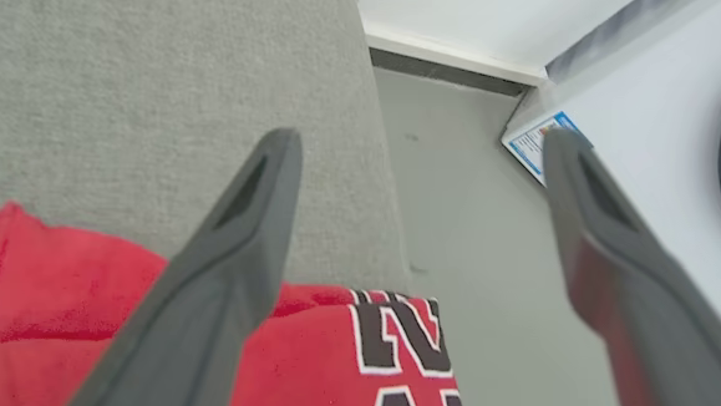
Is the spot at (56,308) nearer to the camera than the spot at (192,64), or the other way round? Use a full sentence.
Of the two, the spot at (192,64) and the spot at (56,308), the one nearest the camera is the spot at (56,308).
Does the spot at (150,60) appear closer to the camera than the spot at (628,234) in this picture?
no
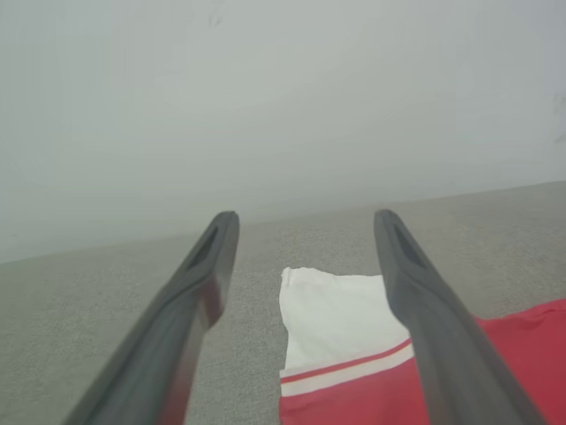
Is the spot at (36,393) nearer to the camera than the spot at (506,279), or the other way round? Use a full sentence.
Of the two, the spot at (506,279) and the spot at (36,393), the one nearest the camera is the spot at (36,393).
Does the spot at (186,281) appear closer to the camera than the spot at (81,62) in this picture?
yes
